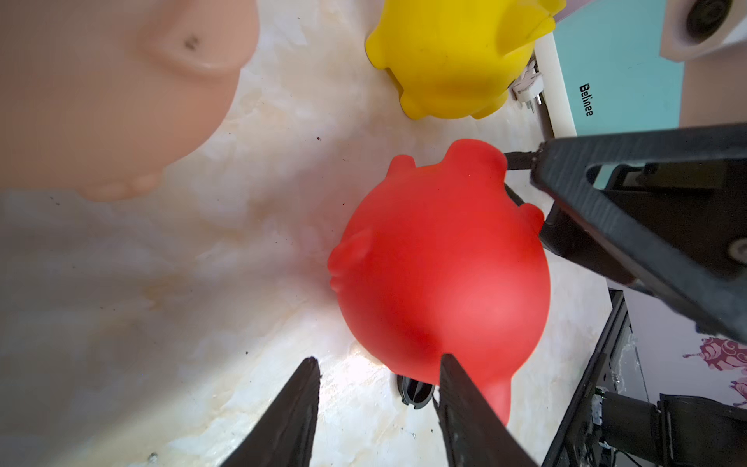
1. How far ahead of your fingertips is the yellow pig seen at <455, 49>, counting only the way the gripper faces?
Close to 13.5 centimeters.
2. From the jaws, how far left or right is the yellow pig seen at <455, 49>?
Approximately 5.1 centimeters right.
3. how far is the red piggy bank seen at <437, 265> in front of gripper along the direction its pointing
2.1 centimeters from the fingertips.
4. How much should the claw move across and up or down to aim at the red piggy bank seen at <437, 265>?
I'd say 2.3 centimeters right and 2.9 centimeters up.
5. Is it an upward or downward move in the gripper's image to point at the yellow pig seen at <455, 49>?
Up from the camera's view.
